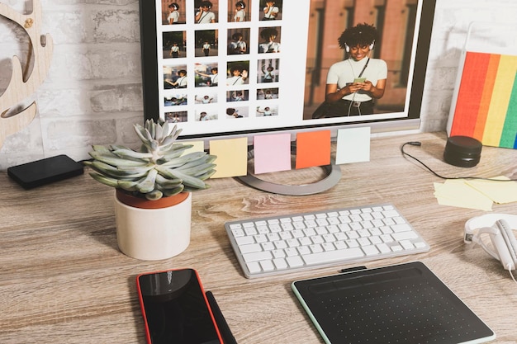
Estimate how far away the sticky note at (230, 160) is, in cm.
102.7
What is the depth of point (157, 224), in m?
0.813
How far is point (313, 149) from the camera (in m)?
1.072
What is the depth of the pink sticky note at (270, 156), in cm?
104.7
